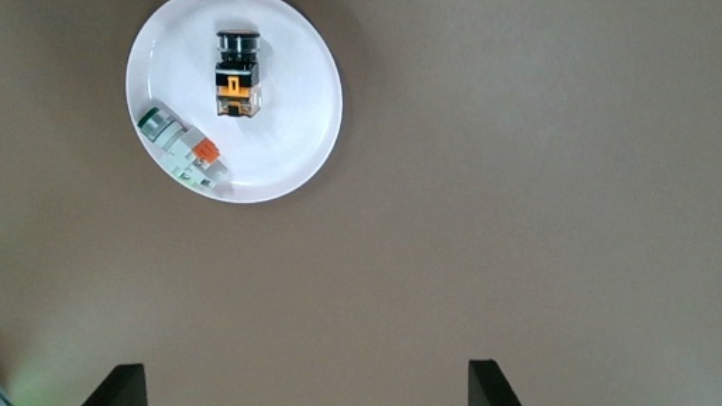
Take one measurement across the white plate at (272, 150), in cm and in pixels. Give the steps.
Physical span ≈ 17.9 cm
Edge pixels: (127, 93), (341, 93)
Span in pixels = 341 - 127 = 214 px
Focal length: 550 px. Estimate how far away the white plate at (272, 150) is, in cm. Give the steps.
Depth = focal length · physical span / span in pixels = 550 · 17.9 / 214 = 46.0 cm
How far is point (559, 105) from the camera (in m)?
0.441
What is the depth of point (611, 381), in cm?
52.6
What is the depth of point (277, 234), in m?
0.509
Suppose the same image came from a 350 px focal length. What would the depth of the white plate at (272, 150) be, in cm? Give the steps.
Depth = focal length · physical span / span in pixels = 350 · 17.9 / 214 = 29.3 cm
